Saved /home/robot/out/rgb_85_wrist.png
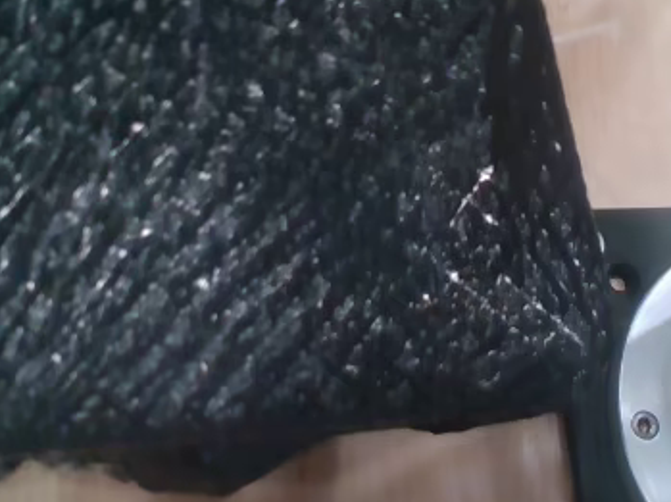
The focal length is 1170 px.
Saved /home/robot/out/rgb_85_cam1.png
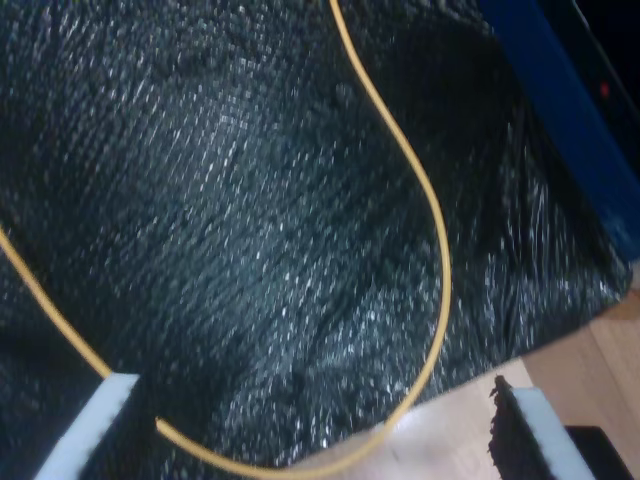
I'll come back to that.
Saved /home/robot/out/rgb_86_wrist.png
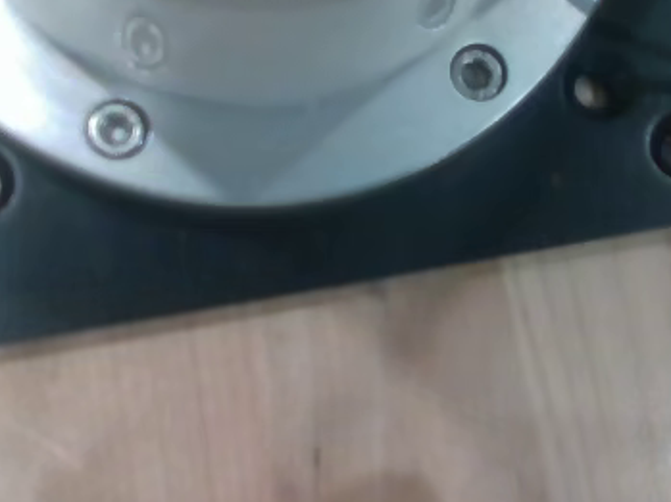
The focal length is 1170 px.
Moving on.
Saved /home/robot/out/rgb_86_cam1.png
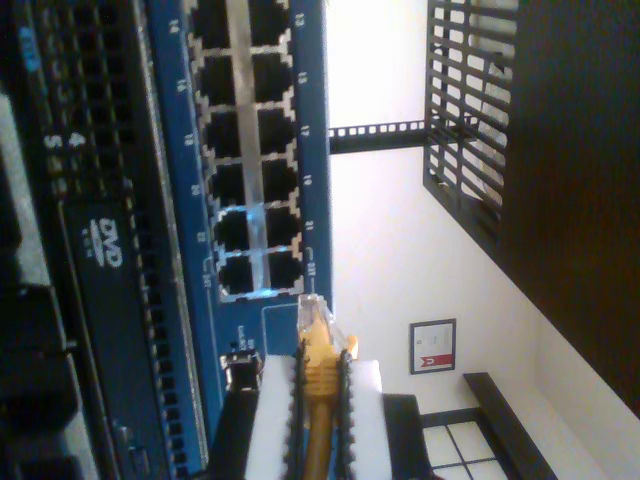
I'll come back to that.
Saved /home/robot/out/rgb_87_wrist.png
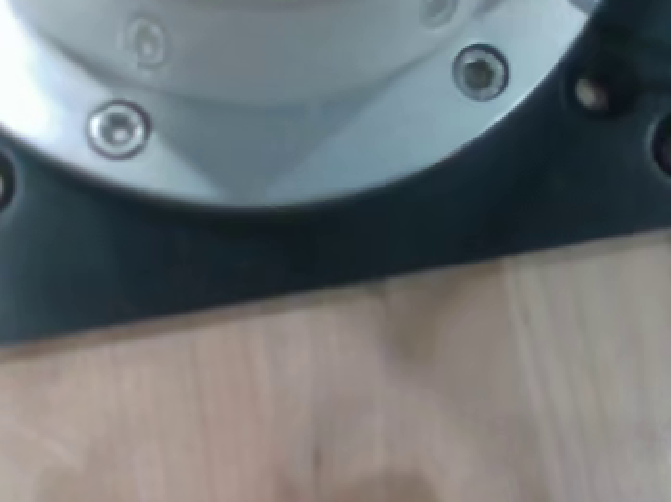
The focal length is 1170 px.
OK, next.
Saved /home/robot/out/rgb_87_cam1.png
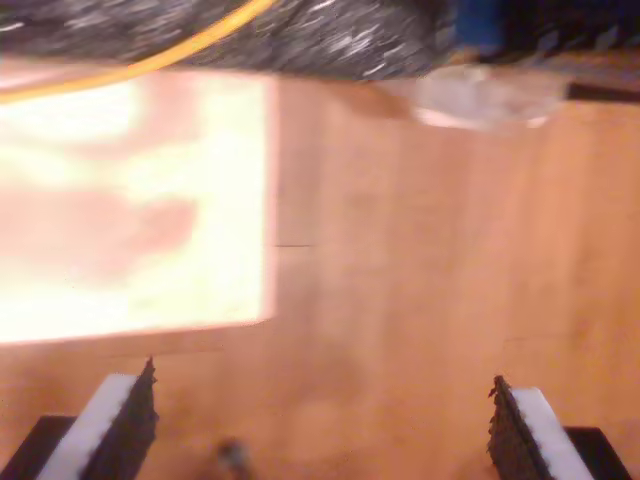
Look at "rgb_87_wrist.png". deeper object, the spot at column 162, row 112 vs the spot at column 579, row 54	The spot at column 579, row 54
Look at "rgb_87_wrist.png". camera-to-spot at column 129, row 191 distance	0.17m
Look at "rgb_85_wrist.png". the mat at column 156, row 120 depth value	0.28m
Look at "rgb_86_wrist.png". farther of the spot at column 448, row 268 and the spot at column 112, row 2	The spot at column 448, row 268
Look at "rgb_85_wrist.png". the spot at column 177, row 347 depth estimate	0.26m
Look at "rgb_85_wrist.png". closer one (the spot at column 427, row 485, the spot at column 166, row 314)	The spot at column 166, row 314
